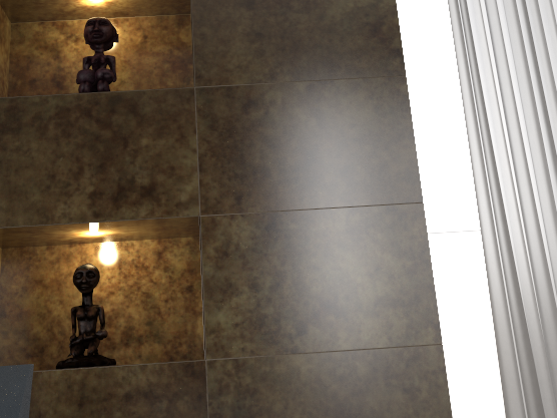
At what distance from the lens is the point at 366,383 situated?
7.29 feet

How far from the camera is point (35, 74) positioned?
2646 mm

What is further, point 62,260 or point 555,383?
point 62,260

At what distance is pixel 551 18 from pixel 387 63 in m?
0.48

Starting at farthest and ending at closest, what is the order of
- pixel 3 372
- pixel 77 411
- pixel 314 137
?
1. pixel 314 137
2. pixel 77 411
3. pixel 3 372

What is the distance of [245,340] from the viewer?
223 cm

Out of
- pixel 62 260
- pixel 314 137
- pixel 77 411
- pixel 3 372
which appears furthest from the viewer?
pixel 62 260

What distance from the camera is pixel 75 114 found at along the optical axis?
2.33 m

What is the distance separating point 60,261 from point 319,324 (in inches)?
31.3

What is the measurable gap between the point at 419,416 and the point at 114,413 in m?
0.73

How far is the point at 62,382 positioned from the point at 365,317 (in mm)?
760

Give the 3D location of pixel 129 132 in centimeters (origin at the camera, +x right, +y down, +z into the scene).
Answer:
(-40, -20, 232)

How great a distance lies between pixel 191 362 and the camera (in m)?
2.21

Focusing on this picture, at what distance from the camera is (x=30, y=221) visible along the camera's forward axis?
2.26 metres

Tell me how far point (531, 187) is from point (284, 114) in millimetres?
673

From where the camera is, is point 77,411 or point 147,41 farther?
point 147,41

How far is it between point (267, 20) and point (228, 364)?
932 mm

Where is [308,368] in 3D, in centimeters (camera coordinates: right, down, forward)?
(7, 38, 222)

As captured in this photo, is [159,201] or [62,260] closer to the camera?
[159,201]

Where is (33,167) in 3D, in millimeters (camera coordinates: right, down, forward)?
(-650, -109, 2294)

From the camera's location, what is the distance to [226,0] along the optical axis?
2.42 m

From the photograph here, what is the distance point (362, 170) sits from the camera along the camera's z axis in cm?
233

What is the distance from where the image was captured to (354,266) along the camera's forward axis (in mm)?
2276
